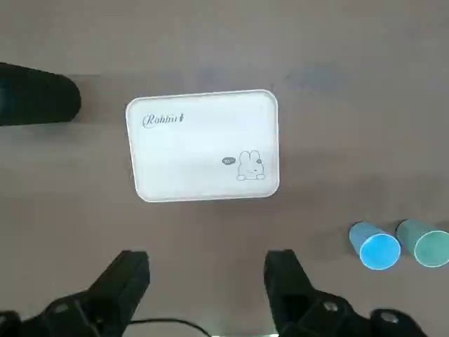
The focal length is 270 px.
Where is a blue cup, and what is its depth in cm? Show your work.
Pixel: (377, 248)
Edge pixels: (363, 262), (382, 230)
Size in the image = √((382 − 363)² + (262 − 230)²) = 37 px
True size ≈ 7.2 cm
Distance from the camera = focal length × true size / size in the image = 270 × 7.2 / 37 = 52.5 cm
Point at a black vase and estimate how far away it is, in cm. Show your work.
Pixel: (35, 96)
Edge pixels: (40, 71), (40, 123)
Size in the image = 123 − 71 = 52 px
True size ≈ 8.8 cm
Distance from the camera = focal length × true size / size in the image = 270 × 8.8 / 52 = 45.7 cm
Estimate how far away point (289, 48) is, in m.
0.522
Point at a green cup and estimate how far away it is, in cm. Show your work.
Pixel: (424, 241)
Edge pixels: (416, 259), (430, 226)
Size in the image = √((430 − 416)² + (259 − 226)²) = 36 px
True size ≈ 7.1 cm
Distance from the camera = focal length × true size / size in the image = 270 × 7.1 / 36 = 53.2 cm
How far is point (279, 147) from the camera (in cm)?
56.4
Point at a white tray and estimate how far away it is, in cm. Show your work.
Pixel: (201, 147)
Edge pixels: (130, 151), (277, 142)
Size in the image = √((277 − 130)² + (151 − 142)²) = 147 px
True size ≈ 30.9 cm
Distance from the camera = focal length × true size / size in the image = 270 × 30.9 / 147 = 56.8 cm
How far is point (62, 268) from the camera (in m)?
0.641
